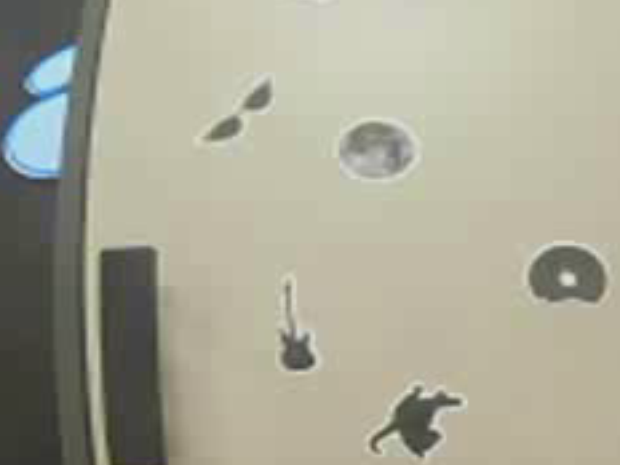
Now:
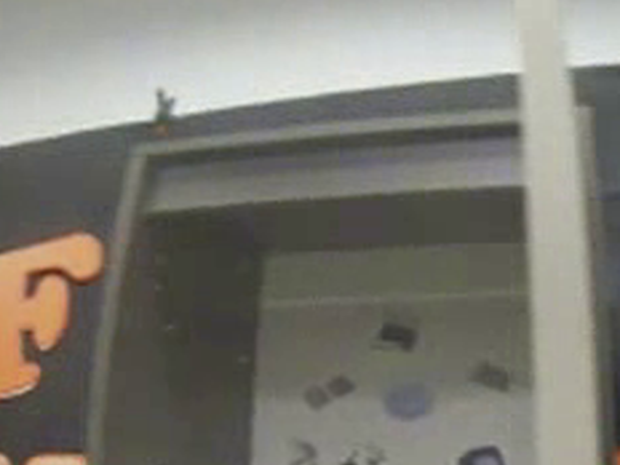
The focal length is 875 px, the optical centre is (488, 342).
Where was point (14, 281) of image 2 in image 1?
out of view
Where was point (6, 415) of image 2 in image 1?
out of view
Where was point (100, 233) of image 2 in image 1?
out of view
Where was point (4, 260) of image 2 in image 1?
out of view
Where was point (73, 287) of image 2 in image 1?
out of view
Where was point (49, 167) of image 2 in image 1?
out of view
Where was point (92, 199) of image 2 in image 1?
out of view
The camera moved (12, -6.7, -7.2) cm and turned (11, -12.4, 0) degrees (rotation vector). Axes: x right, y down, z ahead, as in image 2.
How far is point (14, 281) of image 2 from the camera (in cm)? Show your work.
Same point in image 1: out of view, so can't triangulate
Depth ≈ 120.8 cm
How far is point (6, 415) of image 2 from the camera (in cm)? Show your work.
Same point in image 1: out of view, so can't triangulate
Depth ≈ 114.2 cm
